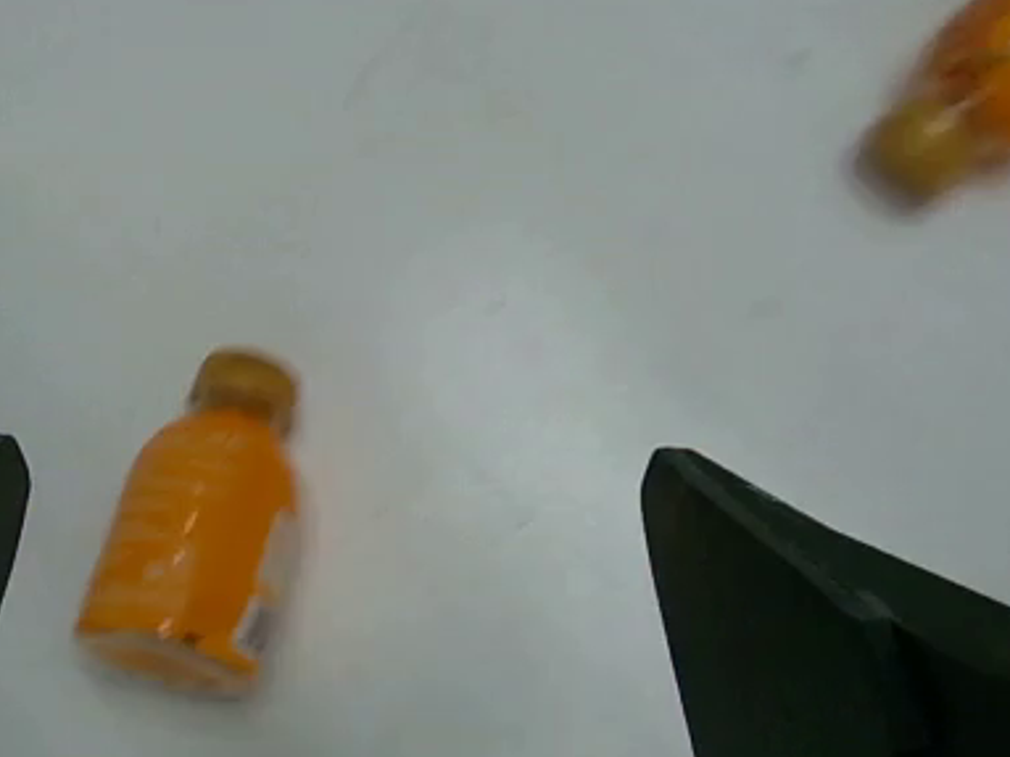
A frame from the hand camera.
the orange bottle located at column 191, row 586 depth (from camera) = 0.340 meters
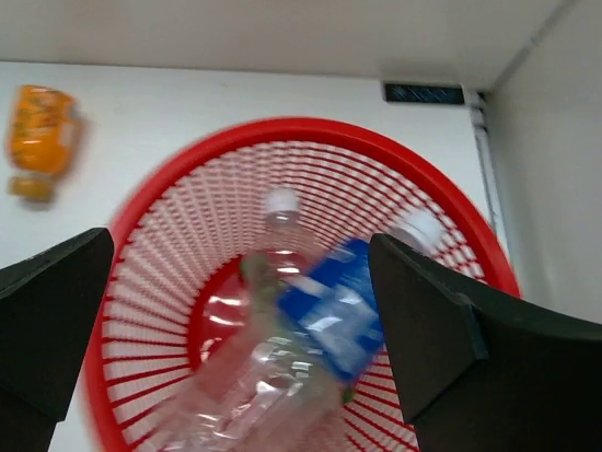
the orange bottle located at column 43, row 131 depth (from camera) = 0.452 meters
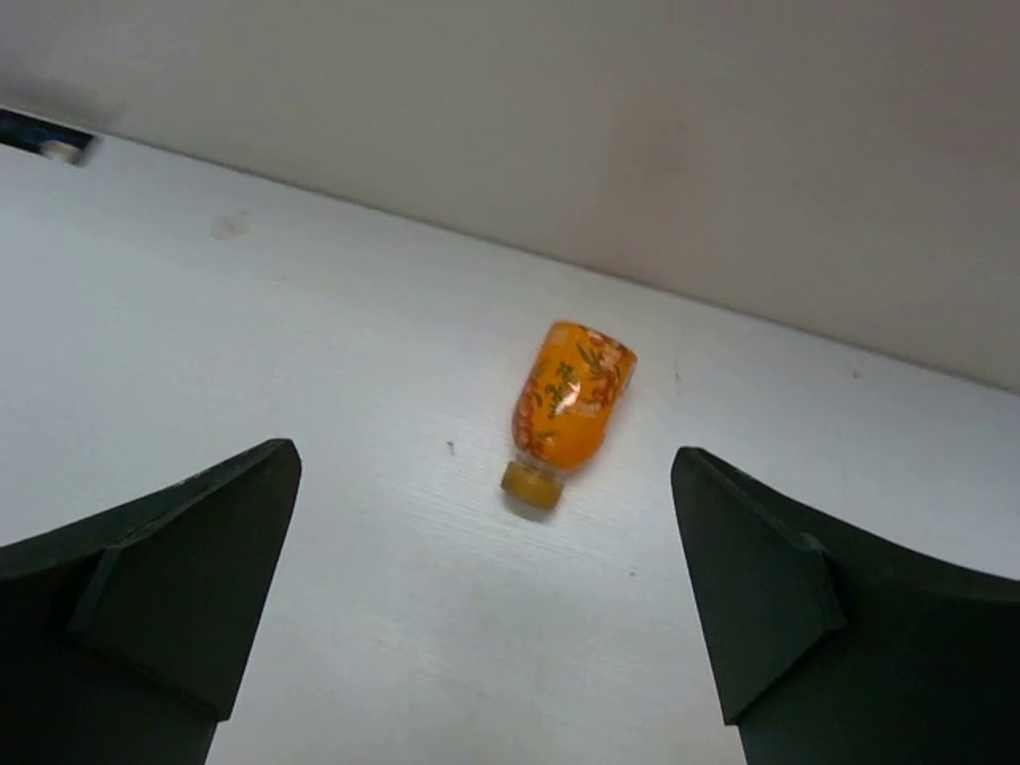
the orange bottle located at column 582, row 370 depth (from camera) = 0.388 meters
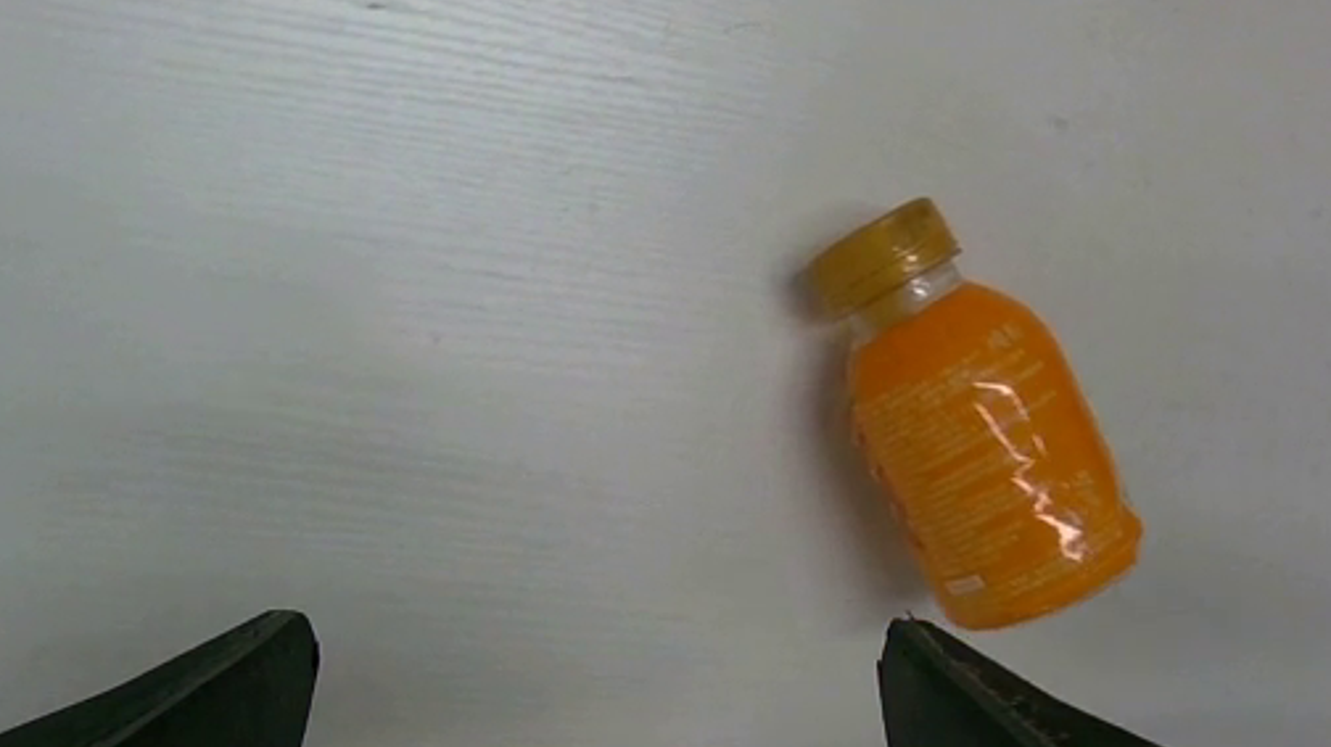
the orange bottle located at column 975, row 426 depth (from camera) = 0.281 meters
